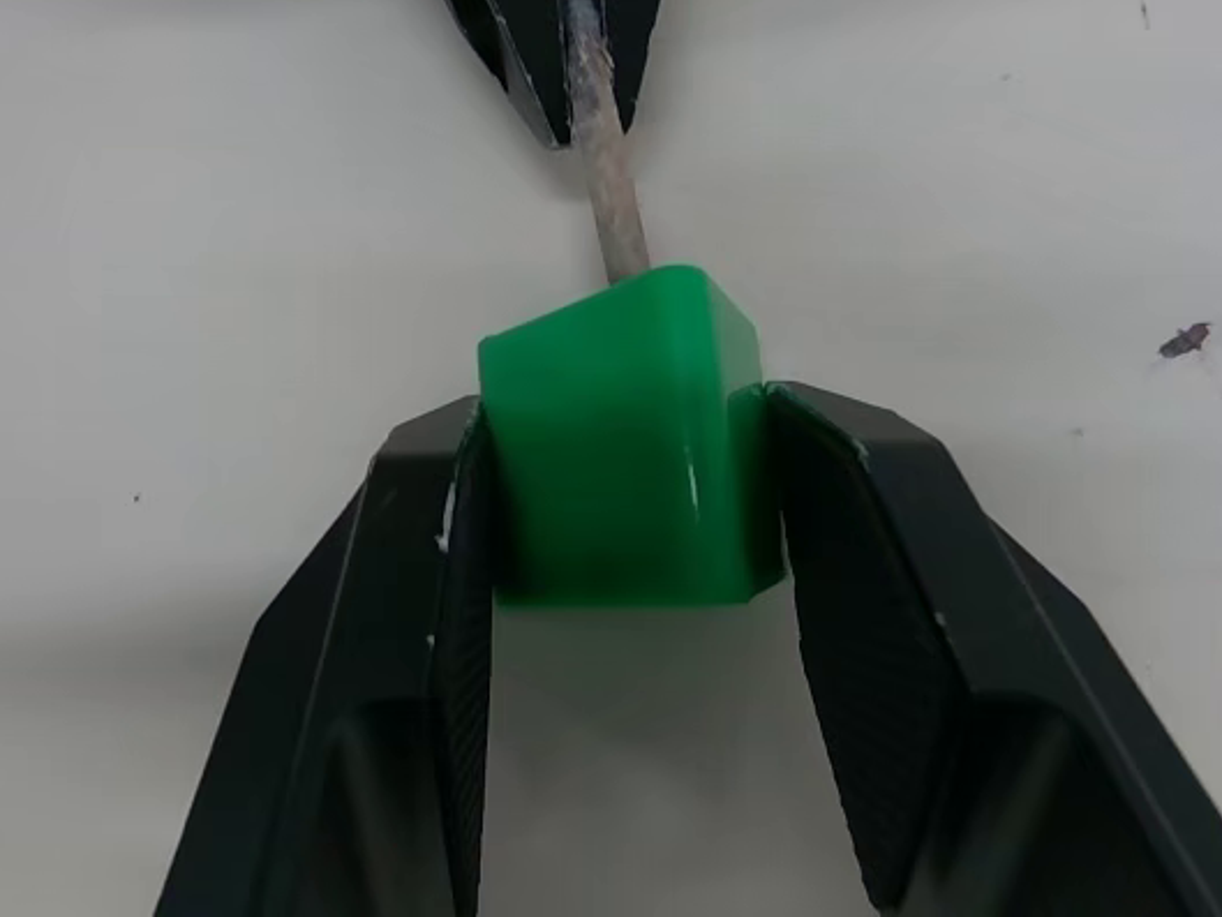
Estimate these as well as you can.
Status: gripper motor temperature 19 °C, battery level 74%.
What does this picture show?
Black gripper fingers hold an object above a pale, slightly marked surface, with a thin rod held by another dark gripper-like tool behind it.
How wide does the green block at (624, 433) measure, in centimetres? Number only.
2.5
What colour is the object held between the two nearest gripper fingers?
Green
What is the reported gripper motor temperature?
The gripper motor temperature is reported as 19 °C.
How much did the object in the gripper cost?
I can't tell its price from the photo.
